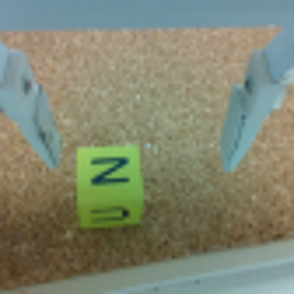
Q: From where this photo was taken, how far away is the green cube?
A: approx. 196 mm
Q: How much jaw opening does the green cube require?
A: approx. 33 mm
